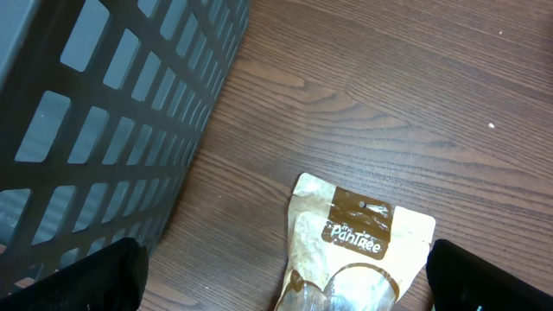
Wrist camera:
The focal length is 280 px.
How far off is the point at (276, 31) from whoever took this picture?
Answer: Somewhere near 33.9 cm.
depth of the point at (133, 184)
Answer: 19.0 cm, roughly.
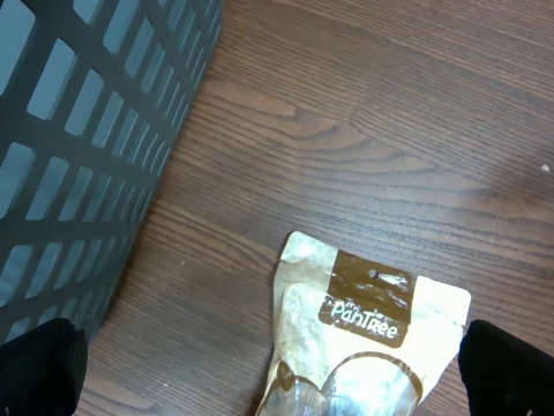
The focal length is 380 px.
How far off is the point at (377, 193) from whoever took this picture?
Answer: Somewhere near 33.1 cm.
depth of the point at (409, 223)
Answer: 32.9 cm, roughly.
